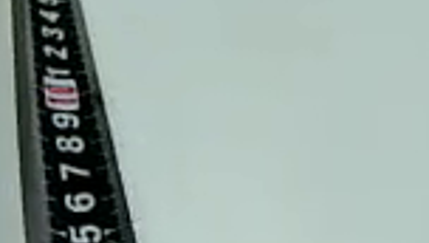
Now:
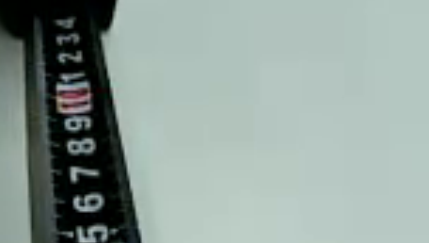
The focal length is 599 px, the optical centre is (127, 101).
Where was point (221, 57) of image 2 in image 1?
out of view
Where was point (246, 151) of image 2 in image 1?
out of view
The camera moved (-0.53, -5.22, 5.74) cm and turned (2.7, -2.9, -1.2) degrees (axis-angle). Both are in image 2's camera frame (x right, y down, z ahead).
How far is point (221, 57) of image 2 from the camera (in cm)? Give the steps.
Same point in image 1: out of view, so can't triangulate
Depth by eye: about 21.6 cm
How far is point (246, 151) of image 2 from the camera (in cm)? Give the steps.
Same point in image 1: out of view, so can't triangulate
Depth by eye: about 18.5 cm
